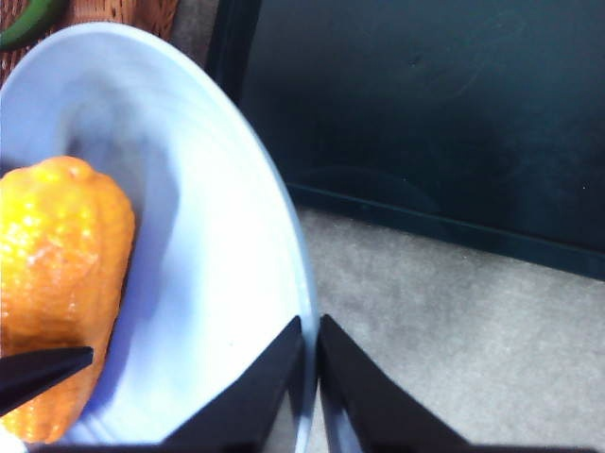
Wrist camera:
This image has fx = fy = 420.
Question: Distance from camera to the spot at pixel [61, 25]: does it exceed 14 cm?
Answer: yes

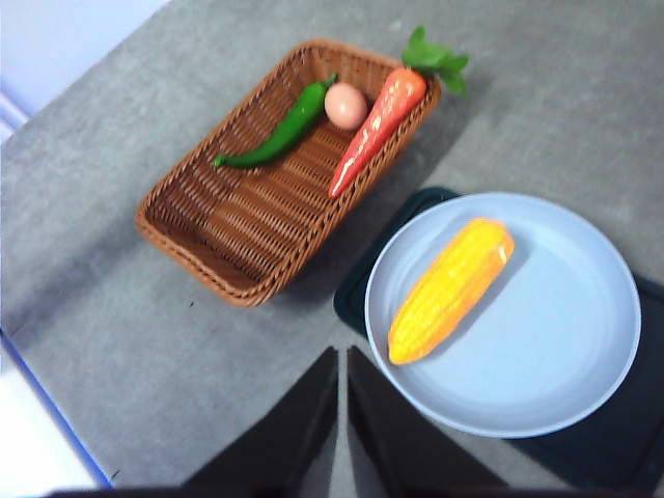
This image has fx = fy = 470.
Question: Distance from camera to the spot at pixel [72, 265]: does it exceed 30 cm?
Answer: yes

